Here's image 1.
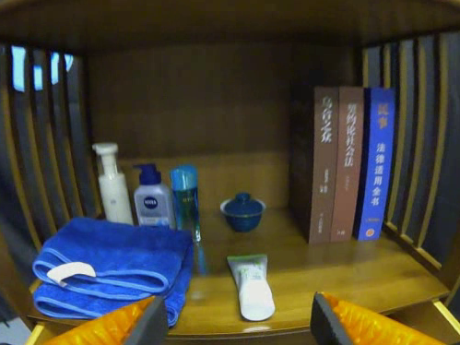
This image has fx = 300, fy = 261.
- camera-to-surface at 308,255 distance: 41.3 centimeters
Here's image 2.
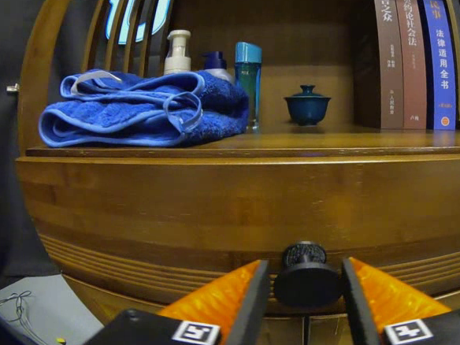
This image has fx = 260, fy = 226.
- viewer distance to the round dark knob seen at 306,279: 11.7 centimeters
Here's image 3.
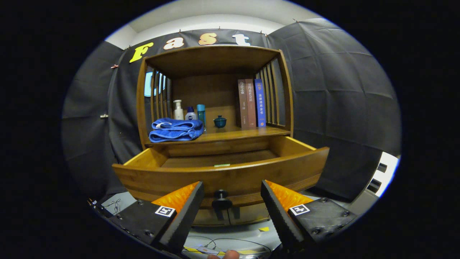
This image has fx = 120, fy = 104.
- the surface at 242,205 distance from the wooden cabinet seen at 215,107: 59.7 centimeters
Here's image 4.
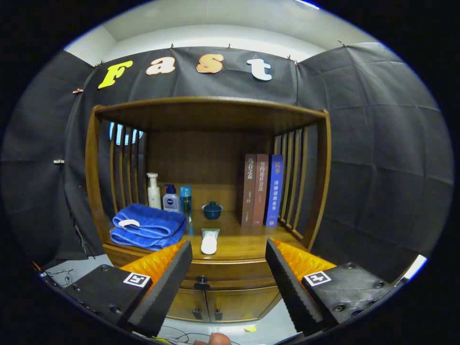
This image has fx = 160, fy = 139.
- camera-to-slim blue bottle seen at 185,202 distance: 48.5 centimeters
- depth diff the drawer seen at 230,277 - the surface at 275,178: -18.0 centimeters
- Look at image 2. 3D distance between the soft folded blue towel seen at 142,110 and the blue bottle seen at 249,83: 21.2 centimeters
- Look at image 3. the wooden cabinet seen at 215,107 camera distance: 66.8 centimeters
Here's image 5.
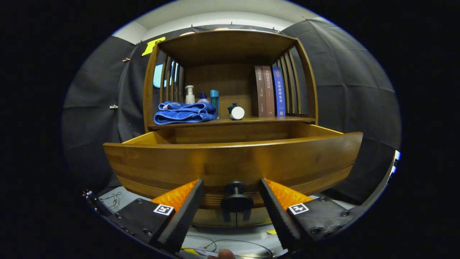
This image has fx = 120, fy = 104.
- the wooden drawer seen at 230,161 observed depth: 13.7 centimeters
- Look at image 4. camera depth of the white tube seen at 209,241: 34.3 centimeters
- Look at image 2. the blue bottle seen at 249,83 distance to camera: 34.4 centimeters
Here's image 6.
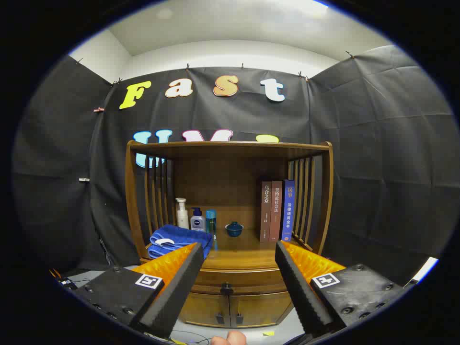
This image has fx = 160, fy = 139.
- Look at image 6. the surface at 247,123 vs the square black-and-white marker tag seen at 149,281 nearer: The square black-and-white marker tag seen at 149,281
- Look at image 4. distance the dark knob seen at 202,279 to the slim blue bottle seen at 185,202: 28.3 centimeters
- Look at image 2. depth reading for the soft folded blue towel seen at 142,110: 17.5 centimeters
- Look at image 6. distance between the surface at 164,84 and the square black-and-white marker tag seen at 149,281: 147.3 centimeters
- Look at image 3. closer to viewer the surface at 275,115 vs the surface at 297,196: The surface at 297,196
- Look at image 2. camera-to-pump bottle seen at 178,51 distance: 36.4 centimeters
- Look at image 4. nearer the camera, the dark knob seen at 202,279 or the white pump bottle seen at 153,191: The dark knob
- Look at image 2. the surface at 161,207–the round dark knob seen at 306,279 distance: 9.8 centimeters
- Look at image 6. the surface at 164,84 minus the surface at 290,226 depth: 55.2 centimeters
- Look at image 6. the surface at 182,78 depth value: 107.8 centimeters
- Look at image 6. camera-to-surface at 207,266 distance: 36.6 centimeters
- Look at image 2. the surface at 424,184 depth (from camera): 12.5 centimeters
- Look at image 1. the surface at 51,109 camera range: 38.3 centimeters
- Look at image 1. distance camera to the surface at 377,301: 29.2 centimeters
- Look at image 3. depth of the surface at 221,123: 58.3 centimeters
